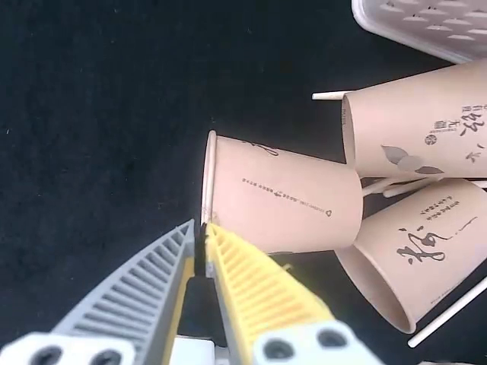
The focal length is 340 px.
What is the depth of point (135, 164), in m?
0.230
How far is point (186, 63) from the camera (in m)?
0.219
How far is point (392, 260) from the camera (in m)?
0.200
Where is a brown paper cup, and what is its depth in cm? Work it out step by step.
Position in the image: (418, 125)
Endpoints: (414, 76), (414, 176)
Size in the image = 176 - 76 = 100 px
Physical size ≈ 5.7 cm
Depth = focal length × physical size / size in the image = 340 × 5.7 / 100 = 19.4 cm
